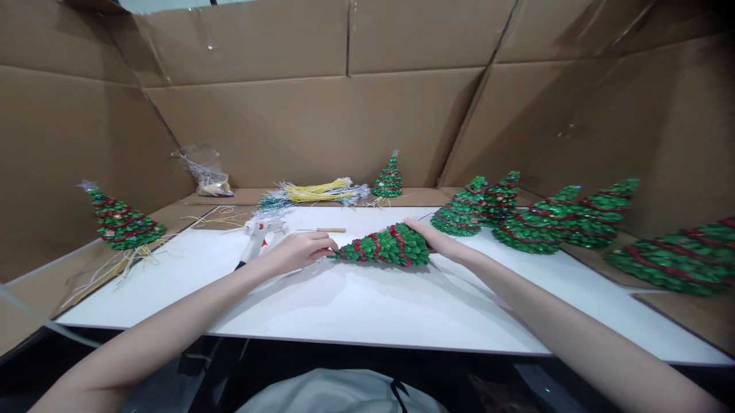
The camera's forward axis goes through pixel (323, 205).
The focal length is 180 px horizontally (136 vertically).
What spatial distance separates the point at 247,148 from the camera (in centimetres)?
64.5

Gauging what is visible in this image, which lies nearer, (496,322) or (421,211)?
(496,322)

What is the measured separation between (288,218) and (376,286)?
1.038 feet

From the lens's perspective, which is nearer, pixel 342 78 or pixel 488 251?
pixel 488 251

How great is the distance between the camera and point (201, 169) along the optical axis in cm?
67.8

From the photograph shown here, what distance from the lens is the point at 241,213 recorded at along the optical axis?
1.772 ft

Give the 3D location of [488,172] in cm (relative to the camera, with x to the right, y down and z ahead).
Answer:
(55.8, -14.8, 60.9)

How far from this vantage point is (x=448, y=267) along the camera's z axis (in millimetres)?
327

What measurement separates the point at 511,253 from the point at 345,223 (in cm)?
34.4

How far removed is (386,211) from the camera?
1.714 feet

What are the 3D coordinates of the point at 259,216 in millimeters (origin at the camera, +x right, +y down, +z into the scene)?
(-186, 45, 521)

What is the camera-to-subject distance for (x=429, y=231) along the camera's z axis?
10.83 inches

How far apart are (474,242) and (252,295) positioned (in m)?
0.46

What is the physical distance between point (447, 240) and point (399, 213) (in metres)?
0.26

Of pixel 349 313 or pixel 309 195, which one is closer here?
pixel 349 313

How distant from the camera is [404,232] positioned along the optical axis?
0.30m

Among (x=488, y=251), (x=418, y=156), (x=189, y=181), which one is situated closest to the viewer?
(x=488, y=251)

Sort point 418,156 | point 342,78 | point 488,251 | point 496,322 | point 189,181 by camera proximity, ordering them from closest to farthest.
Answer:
point 496,322 < point 488,251 < point 342,78 < point 418,156 < point 189,181

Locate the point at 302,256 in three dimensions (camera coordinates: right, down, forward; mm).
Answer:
(-32, 103, 272)

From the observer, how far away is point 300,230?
0.46m

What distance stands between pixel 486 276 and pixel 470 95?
1.963ft

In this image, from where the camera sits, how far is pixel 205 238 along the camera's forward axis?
16.63 inches

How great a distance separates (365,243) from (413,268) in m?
0.11
